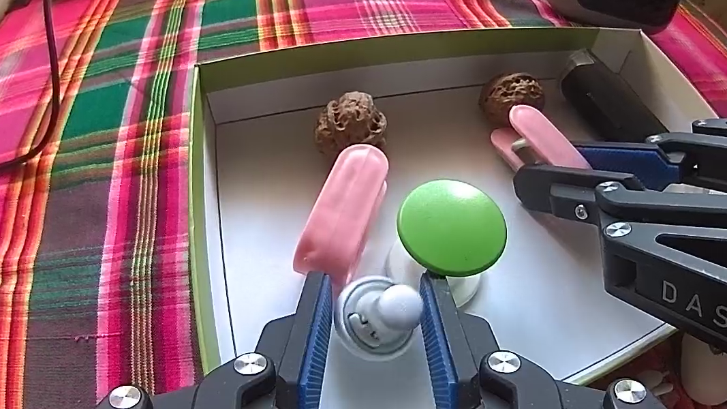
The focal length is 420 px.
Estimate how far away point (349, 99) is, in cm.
15.6
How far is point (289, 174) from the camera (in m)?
0.165
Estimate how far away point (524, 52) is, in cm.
19.4
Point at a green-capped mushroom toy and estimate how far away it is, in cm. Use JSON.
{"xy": [452, 228], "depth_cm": 12.0}
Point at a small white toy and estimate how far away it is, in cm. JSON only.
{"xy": [374, 320], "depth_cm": 11.0}
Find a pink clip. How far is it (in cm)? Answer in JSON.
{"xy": [343, 214], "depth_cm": 12.8}
